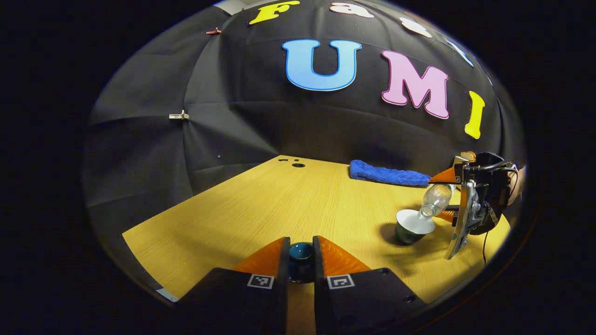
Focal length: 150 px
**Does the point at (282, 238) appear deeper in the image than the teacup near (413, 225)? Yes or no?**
No.

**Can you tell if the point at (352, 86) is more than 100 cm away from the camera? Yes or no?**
No.

